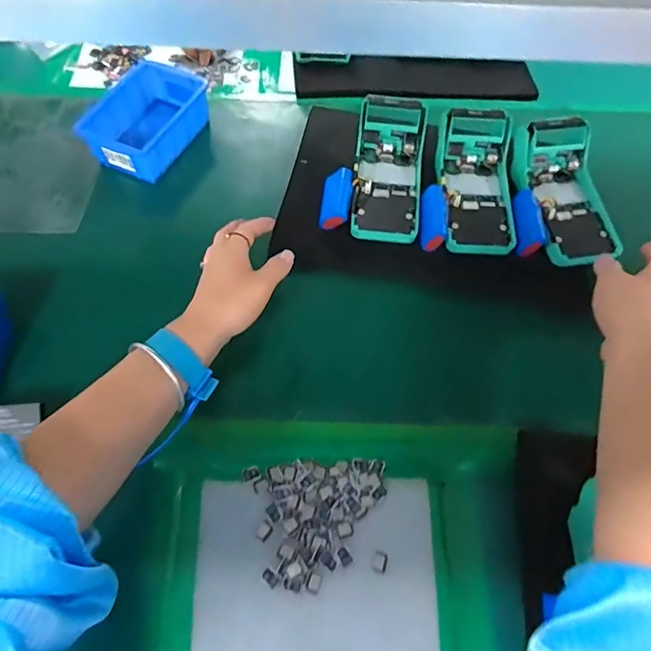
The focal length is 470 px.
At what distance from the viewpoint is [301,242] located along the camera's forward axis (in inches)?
20.13

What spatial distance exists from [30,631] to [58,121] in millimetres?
598

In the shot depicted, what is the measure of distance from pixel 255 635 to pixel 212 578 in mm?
54

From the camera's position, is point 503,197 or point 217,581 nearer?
point 217,581

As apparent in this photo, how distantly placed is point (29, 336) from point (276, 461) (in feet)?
0.912

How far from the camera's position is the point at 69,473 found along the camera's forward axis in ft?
1.073

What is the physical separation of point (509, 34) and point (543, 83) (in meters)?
0.639

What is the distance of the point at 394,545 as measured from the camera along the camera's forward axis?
1.320 feet

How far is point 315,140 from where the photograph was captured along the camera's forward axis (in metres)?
0.597

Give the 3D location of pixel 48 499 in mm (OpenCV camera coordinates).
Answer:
(-164, 103, 281)

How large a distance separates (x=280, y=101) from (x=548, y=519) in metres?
0.604

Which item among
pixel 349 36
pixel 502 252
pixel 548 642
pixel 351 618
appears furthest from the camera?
pixel 502 252

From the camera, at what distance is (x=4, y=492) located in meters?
0.274

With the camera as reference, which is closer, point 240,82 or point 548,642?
point 548,642

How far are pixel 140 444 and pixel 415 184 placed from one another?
0.399 m

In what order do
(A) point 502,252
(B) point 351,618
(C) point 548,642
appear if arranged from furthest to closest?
1. (A) point 502,252
2. (B) point 351,618
3. (C) point 548,642

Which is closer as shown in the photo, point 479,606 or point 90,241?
point 479,606

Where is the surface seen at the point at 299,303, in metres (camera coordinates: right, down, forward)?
(-0.028, -0.023, 0.502)

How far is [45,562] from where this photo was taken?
26.5cm

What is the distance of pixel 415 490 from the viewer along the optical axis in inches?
16.72

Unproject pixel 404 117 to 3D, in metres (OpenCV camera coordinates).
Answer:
(0.089, -0.236, 0.537)

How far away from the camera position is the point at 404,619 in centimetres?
37.6

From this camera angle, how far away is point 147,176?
21.66 inches
